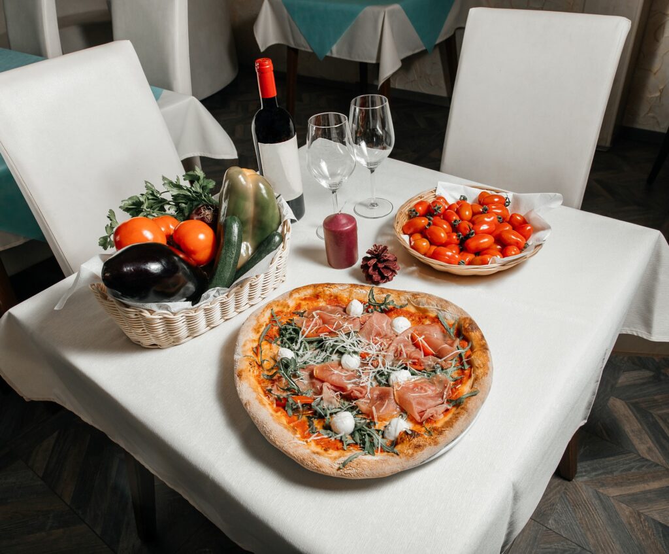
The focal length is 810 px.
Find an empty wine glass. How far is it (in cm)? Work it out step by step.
Location: (329, 154)
Endpoints: (323, 237), (328, 113)
Span in the image = √((328 - 323)² + (237 - 113)²) = 124 px
True span ≈ 19.5 cm
Distance = focal length × true span / span in the image = 810 × 19.5 / 124 = 127.4 cm
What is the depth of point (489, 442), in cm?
100.8
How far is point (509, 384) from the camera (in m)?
1.075
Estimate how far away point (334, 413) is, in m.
1.029
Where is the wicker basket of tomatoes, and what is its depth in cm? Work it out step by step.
Location: (465, 231)
Endpoints: (395, 222), (542, 241)
Span in the image = √((542 - 395)² + (241 - 222)²) = 148 px
True span ≈ 23.3 cm
Distance = focal length × true span / span in the image = 810 × 23.3 / 148 = 127.5 cm
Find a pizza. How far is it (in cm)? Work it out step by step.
Location: (361, 376)
Endpoints: (234, 374), (490, 380)
Span in the image = √((490 - 234)² + (380 - 374)²) = 256 px
True span ≈ 33.8 cm
Distance = focal length × true span / span in the image = 810 × 33.8 / 256 = 106.9 cm
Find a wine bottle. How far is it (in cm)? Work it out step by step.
Location: (276, 142)
Endpoints: (259, 59), (298, 218)
Span in the image = √((298 - 259)² + (218 - 59)²) = 164 px
True span ≈ 26.5 cm
Distance = focal length × true span / span in the image = 810 × 26.5 / 164 = 130.9 cm
